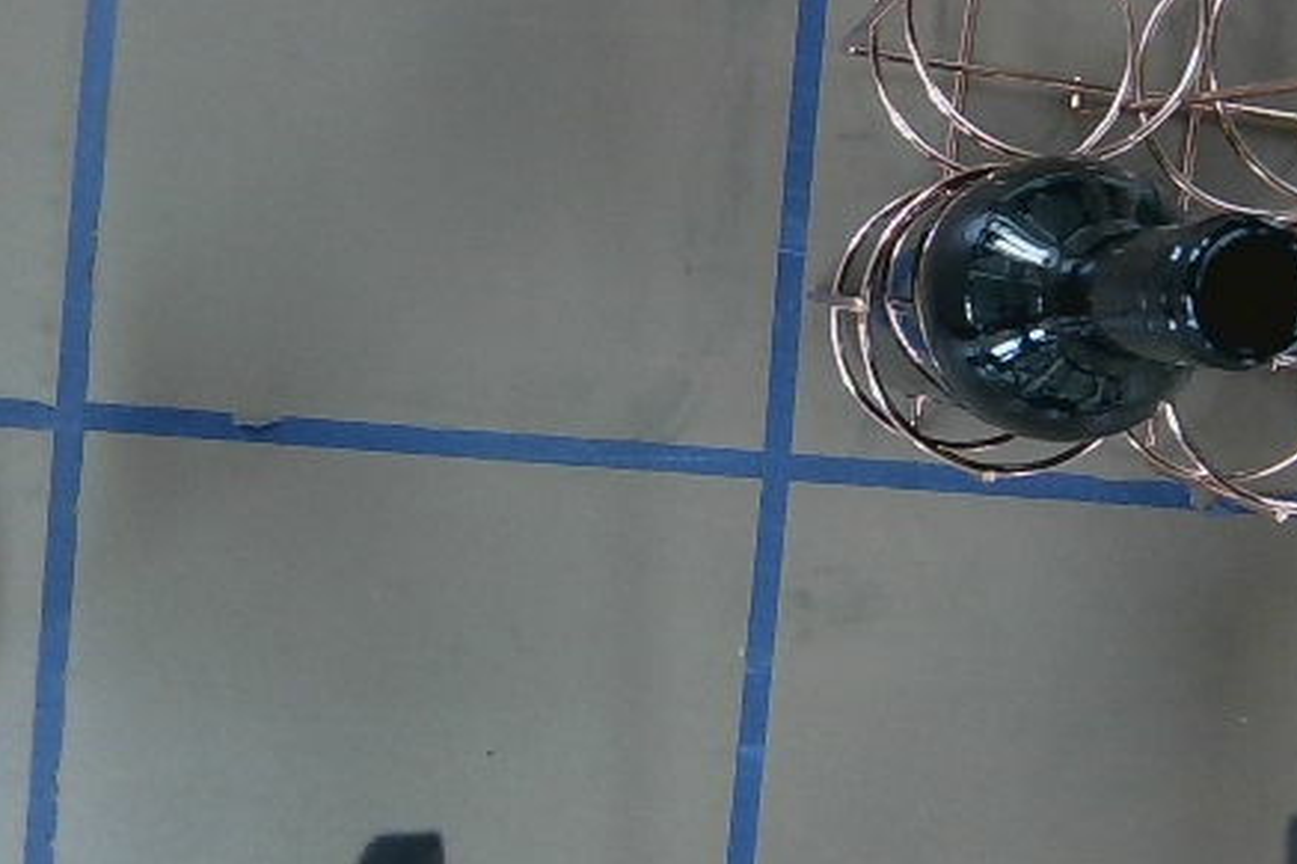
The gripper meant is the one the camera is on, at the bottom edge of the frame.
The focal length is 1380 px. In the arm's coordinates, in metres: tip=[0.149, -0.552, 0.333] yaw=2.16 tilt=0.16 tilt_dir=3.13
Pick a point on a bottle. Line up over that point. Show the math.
Bottle: pixel (1061, 304)
Going straight down, the gripper lands at: (708, 530)
Error right in the picture ≈ 0.071 m
Error up in the picture ≈ 0.069 m
Picture right, in the arm's axes = (cos(yaw), sin(yaw)) = (cos(2.16), sin(2.16)) = (-0.556, 0.831)
Picture up, in the arm's axes = (-sin(yaw), cos(yaw)) = (-0.831, -0.556)
Move = error right * picture right + error up * picture up = 0.071 * (-0.556, 0.831) + 0.069 * (-0.831, -0.556) = (-0.097, 0.021) m
Goal = tip + move = (0.149, -0.552) + (-0.097, 0.021) = (0.052, -0.531) m
Distance to move = sqrt((-0.097)^2 + 0.021^2) = 0.099 m
Lined up before moving (within 0.02 m)? 0.099 >= 0.02, so no
